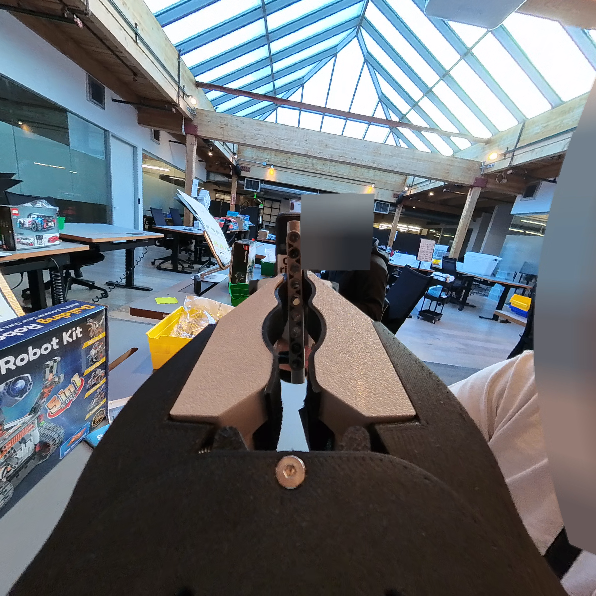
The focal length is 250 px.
how far is the spot at [203, 287] from the spot at [453, 38] in real life
(in m) Digits only. Answer: 6.10
If I'm looking through this camera, how far away is the spot at [22, 212] (m)? Digits only. Answer: 1.54
Depth of the spot at [364, 578] from the viewer (m)? Digits only. Answer: 0.04
Which one is more distant from the lens: the spot at [453, 38] or the spot at [139, 334]? Answer: spot at [453, 38]
Find the distance between the spot at [206, 5] and the camera. (in m) Digits only. Answer: 4.18
